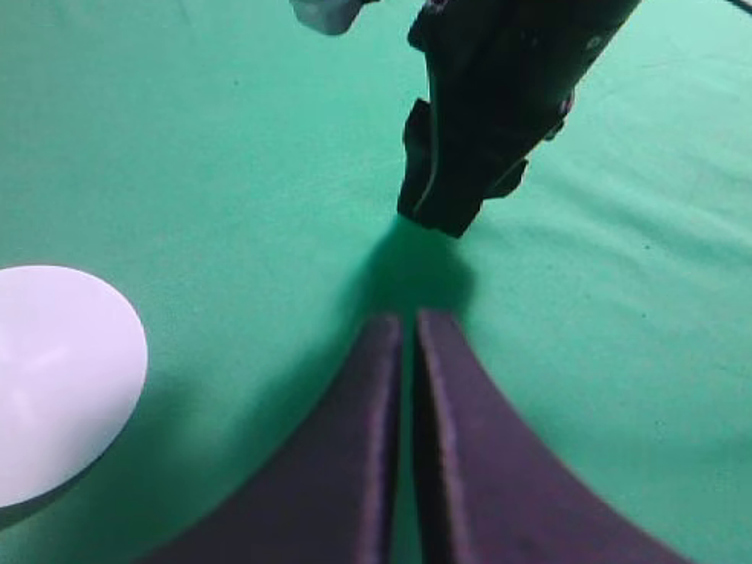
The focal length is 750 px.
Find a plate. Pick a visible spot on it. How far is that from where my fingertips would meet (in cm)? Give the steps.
Where the fingertips would meet: pixel (412, 369), depth ≈ 12.0 cm
Plate: pixel (16, 384), depth ≈ 34.7 cm
Forward = object depth - fingertip depth = 34.7 - 12.0 = 22.7 cm
Right of the fingertips ≈ -17.7 cm
Down from the fingertips ≈ 6.6 cm
Distance = √(forward² + right² + down²) = √(22.7² + (-17.7)² + 6.6²) = 29.5 cm
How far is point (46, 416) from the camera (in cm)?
33.8
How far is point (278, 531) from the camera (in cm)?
6.4
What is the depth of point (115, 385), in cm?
34.9
